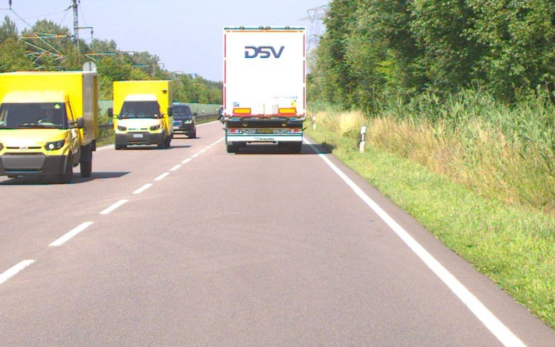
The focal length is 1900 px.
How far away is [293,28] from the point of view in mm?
58174

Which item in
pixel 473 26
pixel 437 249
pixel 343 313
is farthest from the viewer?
pixel 473 26

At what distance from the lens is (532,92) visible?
152ft

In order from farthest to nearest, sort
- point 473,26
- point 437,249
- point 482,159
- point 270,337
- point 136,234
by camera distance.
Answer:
point 473,26
point 482,159
point 136,234
point 437,249
point 270,337

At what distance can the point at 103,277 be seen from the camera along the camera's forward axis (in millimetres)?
16748

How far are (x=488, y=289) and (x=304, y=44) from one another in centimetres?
4272

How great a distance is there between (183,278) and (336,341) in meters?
4.12

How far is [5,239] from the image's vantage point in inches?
843

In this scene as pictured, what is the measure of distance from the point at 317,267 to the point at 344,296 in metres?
2.68

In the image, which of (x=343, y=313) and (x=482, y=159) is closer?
(x=343, y=313)

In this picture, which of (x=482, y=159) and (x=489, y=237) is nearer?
(x=489, y=237)

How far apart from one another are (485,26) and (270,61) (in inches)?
315

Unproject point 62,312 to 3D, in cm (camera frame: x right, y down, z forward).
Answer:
(-159, 102, 1410)

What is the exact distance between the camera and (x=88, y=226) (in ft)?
76.9

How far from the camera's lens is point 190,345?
12093 millimetres

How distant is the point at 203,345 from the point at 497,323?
241cm

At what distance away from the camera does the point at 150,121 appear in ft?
223

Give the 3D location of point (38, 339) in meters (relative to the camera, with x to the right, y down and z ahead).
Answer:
(-1.57, 1.08, 12.50)

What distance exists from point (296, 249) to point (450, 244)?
6.12 ft

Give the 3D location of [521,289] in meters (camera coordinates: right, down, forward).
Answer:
(1.98, 0.93, 15.41)

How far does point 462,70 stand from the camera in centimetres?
5897

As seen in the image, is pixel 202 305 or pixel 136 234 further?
pixel 136 234

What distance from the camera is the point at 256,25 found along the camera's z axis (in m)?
58.0
